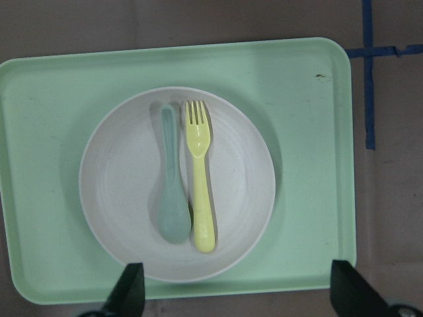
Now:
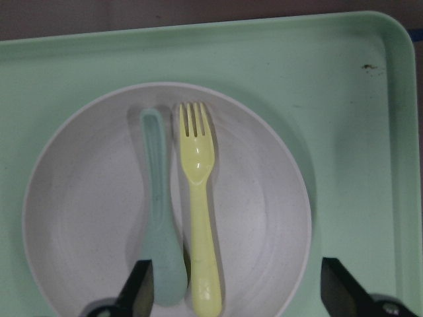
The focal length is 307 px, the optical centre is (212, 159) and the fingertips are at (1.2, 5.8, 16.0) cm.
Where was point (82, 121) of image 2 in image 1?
[119, 113]
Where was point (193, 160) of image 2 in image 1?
[195, 140]
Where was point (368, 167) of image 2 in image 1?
[318, 147]
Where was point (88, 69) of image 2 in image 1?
[121, 76]
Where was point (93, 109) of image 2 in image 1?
[127, 105]
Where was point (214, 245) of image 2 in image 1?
[209, 200]
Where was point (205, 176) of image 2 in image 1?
[204, 152]
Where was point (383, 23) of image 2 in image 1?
[328, 45]
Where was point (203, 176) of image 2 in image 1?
[202, 151]
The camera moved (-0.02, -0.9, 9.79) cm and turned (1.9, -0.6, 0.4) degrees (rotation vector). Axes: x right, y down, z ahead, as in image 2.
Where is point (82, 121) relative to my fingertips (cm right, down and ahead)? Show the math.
Same point in image 1: (119, 113)
Lens distortion: small
With the camera's turn undone = (119, 113) rotated by (-1.9, 0.6, -0.4) degrees = (123, 124)
Shift in x = 123 - 82 = 41 px
Pixels from centre = 123 - 212 = -89 px
Depth = (focal length * move right - pixels from centre * move ahead) / shift = (307 * (-0.02) - (-89) * 9.79) / 41 = (-6.14 - (-871.31)) / 41 = 865.17 / 41 = 21.1 cm
Right of the camera = (x - centre x) * depth / focal length = (82 - 212) * 21.1 / 307 = -8.9 cm
Down from the camera = (y - centre y) * depth / focal length = (121 - 159) * 21.1 / 307 = -2.6 cm
Offset = (right, down, depth) - fingertips = (-8.9, -2.6, 21.1) - (1.2, 5.8, 16.0) = (-10.1, -8.4, 5.1) cm
Between the fingers? no
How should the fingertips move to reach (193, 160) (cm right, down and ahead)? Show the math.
Same point in image 1: (195, 140)
Lens distortion: small, but there's too little parallax to triangulate reliably
Depth by eye ~ 22.1 cm
Right of the camera = (x - centre x) * depth / focal length = (193 - 212) * 22.1 / 307 = -1.4 cm
Down from the camera = (y - centre y) * depth / focal length = (160 - 159) * 22.1 / 307 = 0.1 cm
Offset = (right, down, depth) - fingertips = (-1.4, 0.1, 22.1) - (1.2, 5.8, 16.0) = (-2.6, -5.7, 6.1) cm
Between the fingers? no
